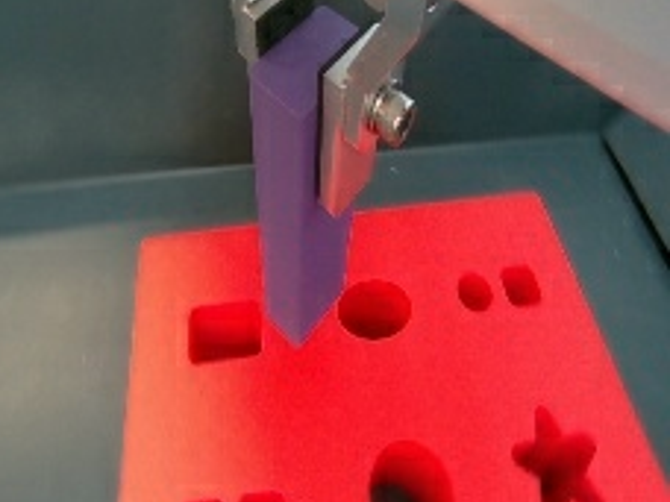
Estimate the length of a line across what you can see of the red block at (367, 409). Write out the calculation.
Real size ~ 22.8 cm
Edge pixels: (127, 409), (630, 409)
Apparent size = 630 - 127 = 503 px
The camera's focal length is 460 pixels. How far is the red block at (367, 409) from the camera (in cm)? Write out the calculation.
Distance = focal length * real size / apparent size = 460 * 22.8 / 503 = 20.9 cm
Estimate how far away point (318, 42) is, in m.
0.13
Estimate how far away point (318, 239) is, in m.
0.17
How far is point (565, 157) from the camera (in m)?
0.35
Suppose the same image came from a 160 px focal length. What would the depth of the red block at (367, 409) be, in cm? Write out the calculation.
Distance = focal length * real size / apparent size = 160 * 22.8 / 503 = 7.3 cm
